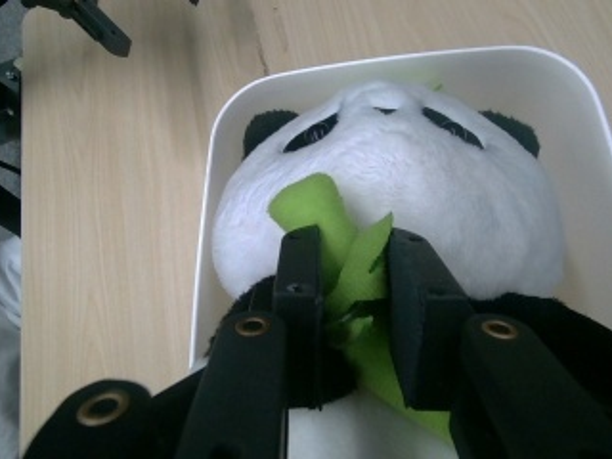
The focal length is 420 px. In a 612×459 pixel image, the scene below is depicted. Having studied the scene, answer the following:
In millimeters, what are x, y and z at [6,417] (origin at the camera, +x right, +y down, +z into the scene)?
(-304, 192, 422)

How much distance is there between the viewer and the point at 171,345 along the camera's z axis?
338 millimetres

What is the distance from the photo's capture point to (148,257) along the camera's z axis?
0.364 meters

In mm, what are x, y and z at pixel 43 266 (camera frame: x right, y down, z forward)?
(-240, 34, 380)

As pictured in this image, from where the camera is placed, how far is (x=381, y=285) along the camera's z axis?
0.317ft

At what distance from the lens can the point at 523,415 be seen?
0.166 ft

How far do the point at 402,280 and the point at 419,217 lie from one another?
0.032 meters

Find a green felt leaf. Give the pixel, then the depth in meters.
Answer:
(339, 259), 0.103 meters

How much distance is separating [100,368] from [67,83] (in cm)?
29.8

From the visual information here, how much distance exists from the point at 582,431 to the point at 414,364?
31 mm

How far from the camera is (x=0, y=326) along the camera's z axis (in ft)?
1.454

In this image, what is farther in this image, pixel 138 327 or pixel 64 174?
pixel 64 174

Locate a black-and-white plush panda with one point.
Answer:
(402,180)

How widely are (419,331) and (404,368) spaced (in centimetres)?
1.2

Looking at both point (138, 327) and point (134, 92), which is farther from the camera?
point (134, 92)

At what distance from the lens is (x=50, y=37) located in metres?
0.463

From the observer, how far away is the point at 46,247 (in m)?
0.385

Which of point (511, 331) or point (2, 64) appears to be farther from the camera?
point (2, 64)

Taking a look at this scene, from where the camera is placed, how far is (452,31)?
37.2 centimetres
